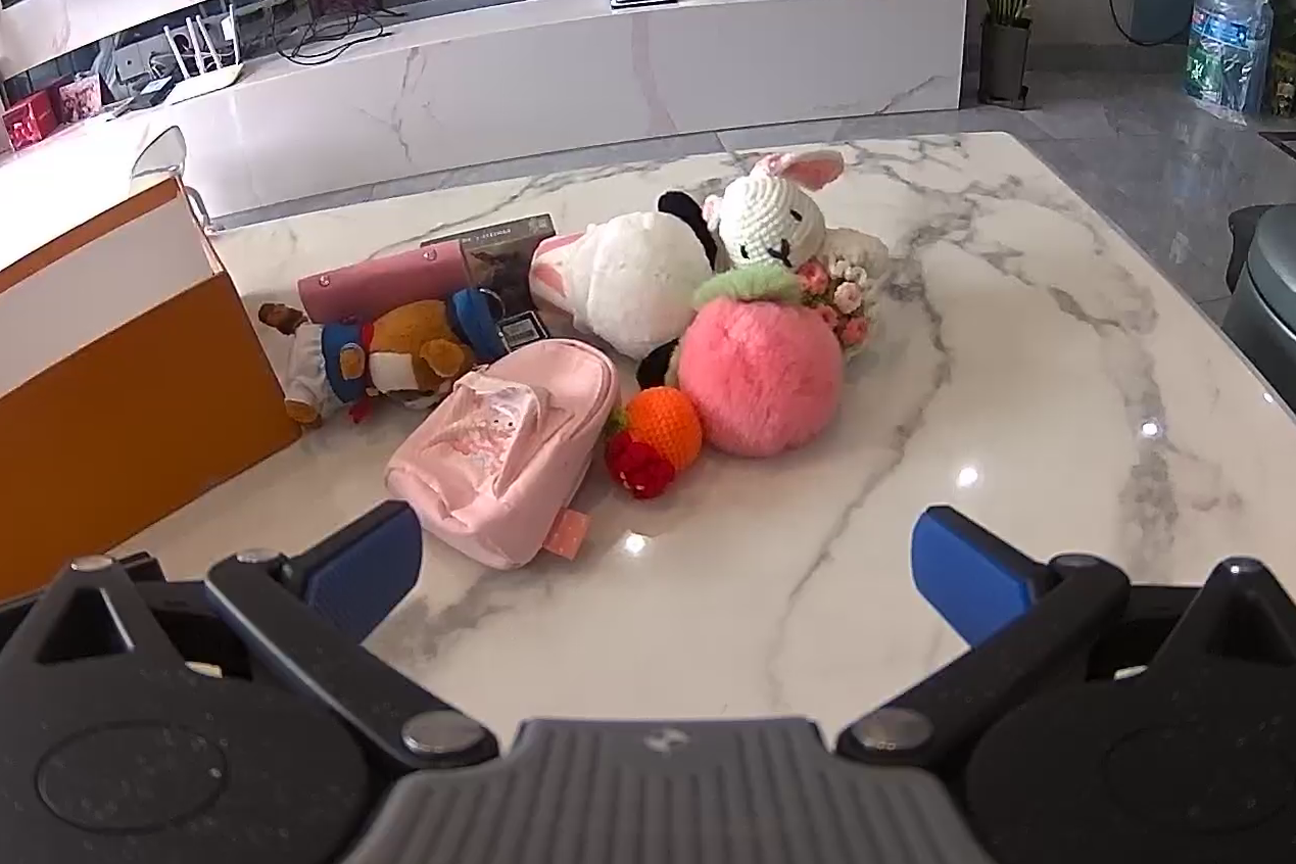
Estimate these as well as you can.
[request] Suppose the image is mirrored top-to-bottom; is the crocheted white rabbit then positioned lower in it than the fluffy pink peach plush?
[1] yes
[2] no
[reply] [1]
[request] Suppose you tipped the photo onto its side so its top edge faced right. Which of the fluffy pink peach plush or the crocheted white rabbit would sit nearer the right edge?
[1] the crocheted white rabbit
[2] the fluffy pink peach plush
[reply] [1]
